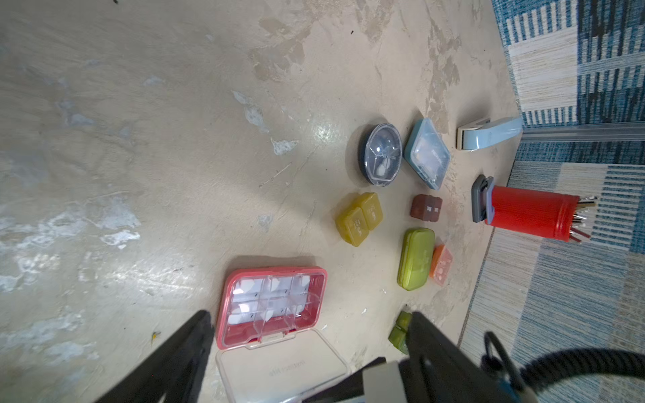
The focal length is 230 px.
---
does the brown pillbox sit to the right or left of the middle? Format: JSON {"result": "right"}
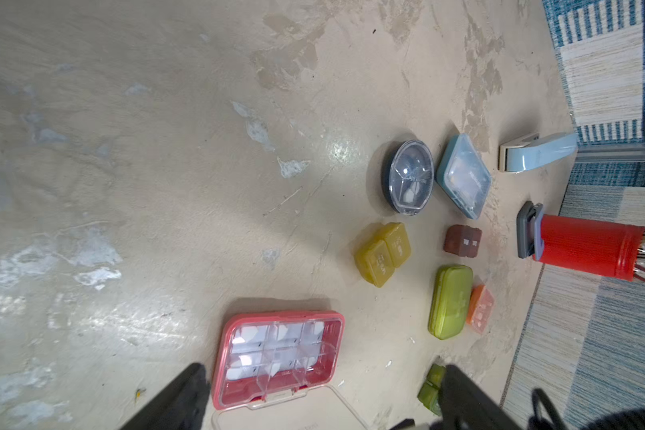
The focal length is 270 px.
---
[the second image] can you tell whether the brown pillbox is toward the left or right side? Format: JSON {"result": "right"}
